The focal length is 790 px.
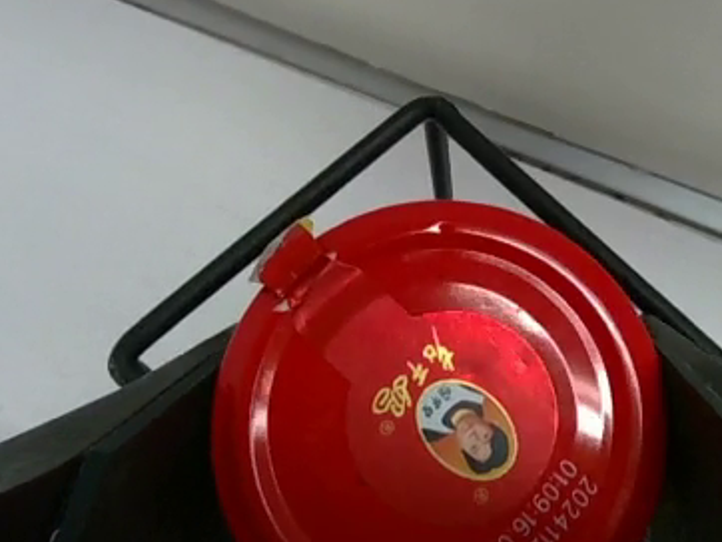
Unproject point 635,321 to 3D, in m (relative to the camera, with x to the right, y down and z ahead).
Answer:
(0.040, 0.008, 0.113)

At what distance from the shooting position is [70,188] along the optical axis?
451 mm

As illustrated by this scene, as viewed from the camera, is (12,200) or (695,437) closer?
(695,437)

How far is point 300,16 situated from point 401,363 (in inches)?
14.72

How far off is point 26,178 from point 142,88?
7.9 cm

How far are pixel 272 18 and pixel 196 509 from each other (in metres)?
0.39

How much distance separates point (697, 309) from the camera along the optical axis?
0.38 m

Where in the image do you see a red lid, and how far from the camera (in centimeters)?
[435,427], 10.8 centimeters

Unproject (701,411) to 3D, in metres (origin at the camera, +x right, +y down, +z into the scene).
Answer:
(0.044, 0.018, 0.099)

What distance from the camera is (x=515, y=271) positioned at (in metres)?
0.12

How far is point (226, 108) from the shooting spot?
1.489 feet

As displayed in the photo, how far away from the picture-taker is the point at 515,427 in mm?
107

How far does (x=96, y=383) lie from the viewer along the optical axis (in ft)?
1.36

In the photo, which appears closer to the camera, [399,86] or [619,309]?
[619,309]

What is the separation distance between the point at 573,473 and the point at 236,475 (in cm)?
4.6

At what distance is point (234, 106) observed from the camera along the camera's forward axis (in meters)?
0.45

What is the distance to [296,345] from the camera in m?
0.12
